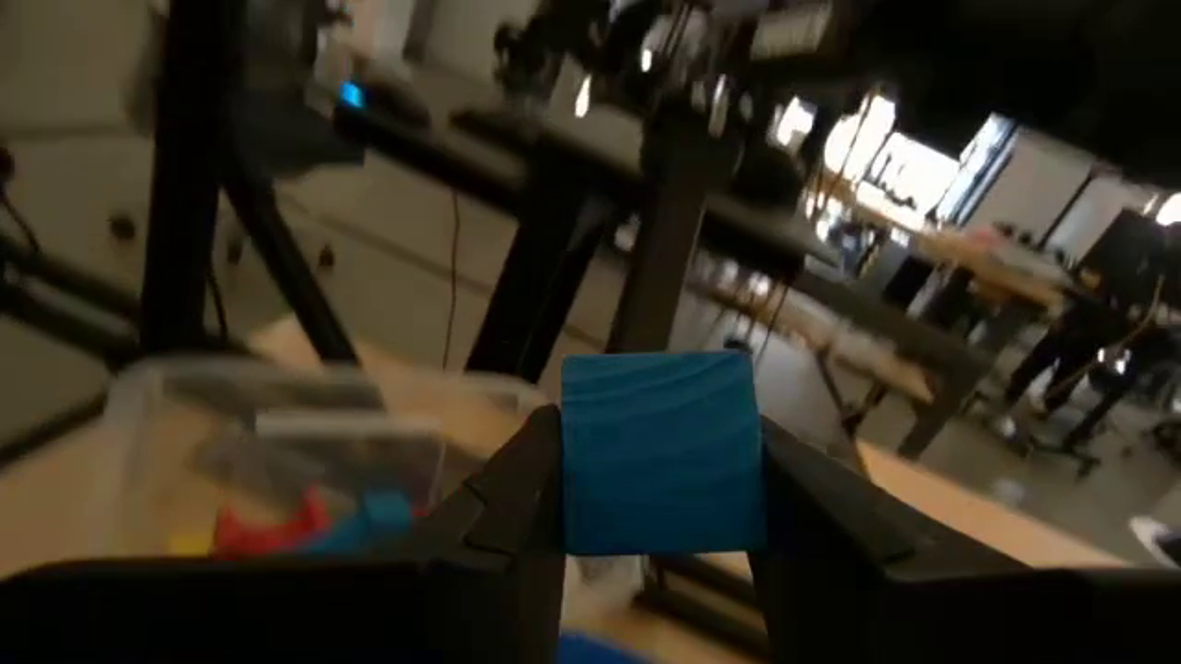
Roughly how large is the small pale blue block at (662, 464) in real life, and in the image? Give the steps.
Real size ≈ 2.9 cm
Opposite edges: (660, 355), (665, 552)
Apparent size = √((665 − 660)² + (552 − 355)²) = 197 px
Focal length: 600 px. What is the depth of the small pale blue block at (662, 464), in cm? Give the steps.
Distance = focal length × real size ÷ apparent size = 600 × 2.9 ÷ 197 = 8.8 cm
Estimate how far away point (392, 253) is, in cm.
235.9
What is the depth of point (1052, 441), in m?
3.453
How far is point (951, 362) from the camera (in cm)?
215.7
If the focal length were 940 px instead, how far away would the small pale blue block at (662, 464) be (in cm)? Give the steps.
Distance = focal length × real size ÷ apparent size = 940 × 2.9 ÷ 197 = 13.8 cm
